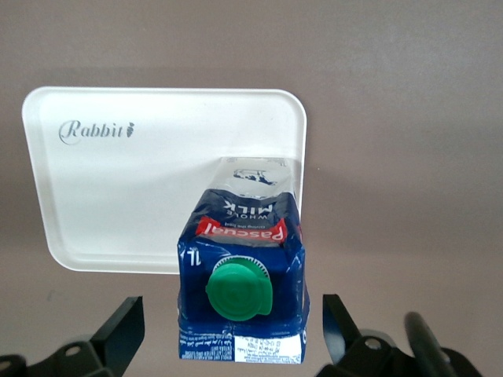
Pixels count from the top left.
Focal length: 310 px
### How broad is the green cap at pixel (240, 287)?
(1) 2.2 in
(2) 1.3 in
(2)

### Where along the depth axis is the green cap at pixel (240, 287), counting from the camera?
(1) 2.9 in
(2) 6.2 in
(2)

